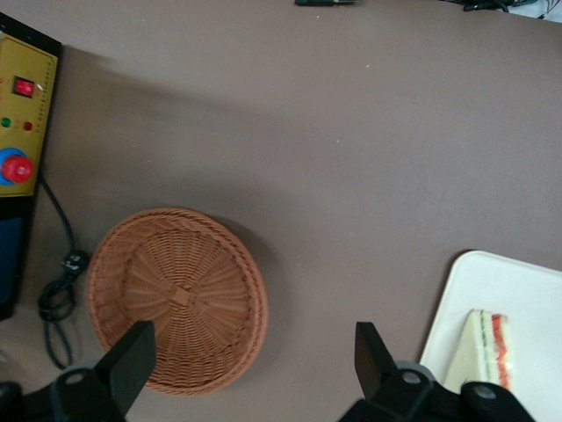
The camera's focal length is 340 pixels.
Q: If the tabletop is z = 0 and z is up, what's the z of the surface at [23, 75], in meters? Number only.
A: 0.073
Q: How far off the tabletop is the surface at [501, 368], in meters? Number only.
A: 0.066
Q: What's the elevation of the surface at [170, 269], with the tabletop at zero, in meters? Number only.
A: 0.017
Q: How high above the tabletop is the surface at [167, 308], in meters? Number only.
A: 0.017
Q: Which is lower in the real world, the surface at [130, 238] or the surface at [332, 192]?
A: surface at [332, 192]
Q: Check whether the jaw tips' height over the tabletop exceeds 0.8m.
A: no
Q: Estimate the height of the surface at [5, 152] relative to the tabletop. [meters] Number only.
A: 0.081
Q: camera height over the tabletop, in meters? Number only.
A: 0.517
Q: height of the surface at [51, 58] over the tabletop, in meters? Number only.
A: 0.031
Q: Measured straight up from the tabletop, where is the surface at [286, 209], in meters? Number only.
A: 0.000
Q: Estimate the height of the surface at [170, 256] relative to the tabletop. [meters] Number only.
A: 0.016
